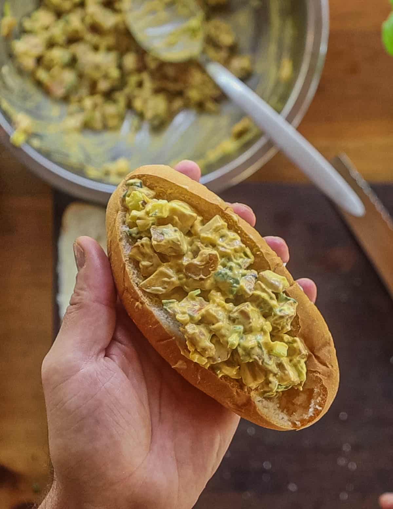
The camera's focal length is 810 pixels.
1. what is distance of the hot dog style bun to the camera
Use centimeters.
39.4 centimetres.
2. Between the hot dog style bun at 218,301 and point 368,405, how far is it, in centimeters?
20.9 centimetres.
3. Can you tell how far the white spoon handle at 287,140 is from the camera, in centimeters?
50.2 centimetres.
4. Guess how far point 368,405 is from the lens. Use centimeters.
55.4 centimetres.
